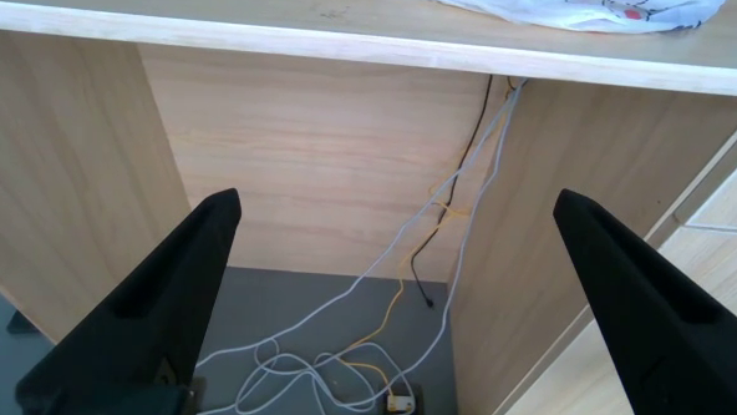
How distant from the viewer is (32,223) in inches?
24.29

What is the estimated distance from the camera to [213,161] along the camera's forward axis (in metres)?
1.03

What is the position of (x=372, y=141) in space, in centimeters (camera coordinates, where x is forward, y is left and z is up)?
(96.6, -1.1, 14.3)

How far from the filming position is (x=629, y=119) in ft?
1.65

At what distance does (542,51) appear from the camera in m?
0.25

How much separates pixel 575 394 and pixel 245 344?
82.2cm

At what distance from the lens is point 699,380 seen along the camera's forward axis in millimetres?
76

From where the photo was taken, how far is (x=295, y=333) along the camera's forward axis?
1182 mm

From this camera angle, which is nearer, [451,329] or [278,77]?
[278,77]

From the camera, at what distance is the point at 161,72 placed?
87.9 cm

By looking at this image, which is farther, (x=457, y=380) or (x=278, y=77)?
(x=457, y=380)

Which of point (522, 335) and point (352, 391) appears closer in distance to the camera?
point (522, 335)

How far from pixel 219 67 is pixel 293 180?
310 millimetres

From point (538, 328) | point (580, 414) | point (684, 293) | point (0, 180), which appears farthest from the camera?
point (580, 414)

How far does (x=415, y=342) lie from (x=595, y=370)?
60.0 centimetres

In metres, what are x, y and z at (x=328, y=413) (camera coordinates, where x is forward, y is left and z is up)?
(1.051, 0.100, -0.520)

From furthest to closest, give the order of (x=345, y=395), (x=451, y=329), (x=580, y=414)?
(x=451, y=329) → (x=345, y=395) → (x=580, y=414)

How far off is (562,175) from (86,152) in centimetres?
77.4

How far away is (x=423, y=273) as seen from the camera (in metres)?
1.28

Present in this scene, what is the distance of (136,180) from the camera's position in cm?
87.2

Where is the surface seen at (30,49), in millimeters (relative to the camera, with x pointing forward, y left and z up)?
(602, 465, 218)

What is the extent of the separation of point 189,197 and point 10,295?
54.0 centimetres

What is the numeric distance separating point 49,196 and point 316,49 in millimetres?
603
